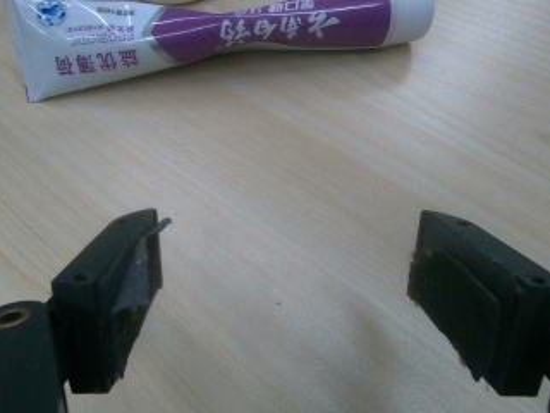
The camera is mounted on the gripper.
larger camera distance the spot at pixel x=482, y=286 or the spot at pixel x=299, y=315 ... The spot at pixel x=299, y=315.
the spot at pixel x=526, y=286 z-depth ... 7 cm.
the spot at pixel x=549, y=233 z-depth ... 15 cm.
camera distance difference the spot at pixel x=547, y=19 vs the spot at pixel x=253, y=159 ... 6 cm.
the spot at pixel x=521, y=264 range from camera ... 7 cm.
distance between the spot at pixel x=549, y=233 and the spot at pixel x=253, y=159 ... 12 cm.
